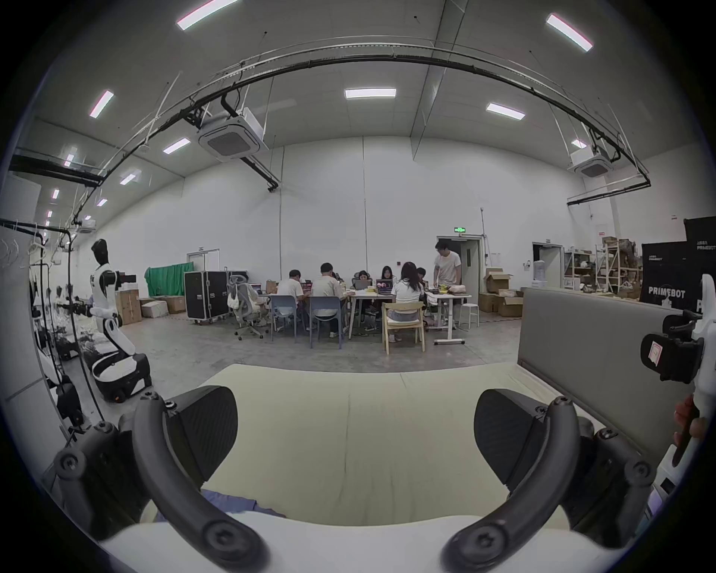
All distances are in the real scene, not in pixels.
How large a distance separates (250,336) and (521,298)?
6.06 metres

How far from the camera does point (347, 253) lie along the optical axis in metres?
5.84

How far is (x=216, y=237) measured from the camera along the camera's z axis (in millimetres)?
5970

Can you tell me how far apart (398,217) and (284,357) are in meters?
4.72

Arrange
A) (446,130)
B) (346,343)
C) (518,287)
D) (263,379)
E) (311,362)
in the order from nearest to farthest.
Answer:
(263,379) → (311,362) → (346,343) → (446,130) → (518,287)

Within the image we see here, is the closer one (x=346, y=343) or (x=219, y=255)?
(x=346, y=343)

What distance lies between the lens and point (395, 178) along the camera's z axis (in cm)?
562.0

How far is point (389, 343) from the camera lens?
10.647 feet

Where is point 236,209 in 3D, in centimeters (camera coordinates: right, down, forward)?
(-397.1, -254.5, 588.2)

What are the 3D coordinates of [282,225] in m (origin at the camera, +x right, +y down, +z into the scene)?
(-2.245, -1.830, 5.868)

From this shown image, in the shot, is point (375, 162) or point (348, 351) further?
point (375, 162)

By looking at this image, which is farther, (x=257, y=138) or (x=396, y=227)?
(x=396, y=227)

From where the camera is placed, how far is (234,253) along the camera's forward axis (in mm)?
5993

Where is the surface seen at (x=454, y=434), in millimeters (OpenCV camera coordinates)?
(369, 560, 631)

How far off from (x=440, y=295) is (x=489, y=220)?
14.519 ft

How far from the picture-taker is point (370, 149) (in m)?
5.58

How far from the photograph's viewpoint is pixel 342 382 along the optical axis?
44.78 inches

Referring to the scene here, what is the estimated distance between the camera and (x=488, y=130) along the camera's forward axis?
4.41 m

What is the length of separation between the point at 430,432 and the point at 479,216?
21.525ft

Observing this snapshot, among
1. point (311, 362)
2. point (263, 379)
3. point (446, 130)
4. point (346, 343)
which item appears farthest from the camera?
point (446, 130)

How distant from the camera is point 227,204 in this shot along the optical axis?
19.268 feet

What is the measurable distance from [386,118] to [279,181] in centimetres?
368.2

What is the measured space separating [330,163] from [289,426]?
259.32 inches
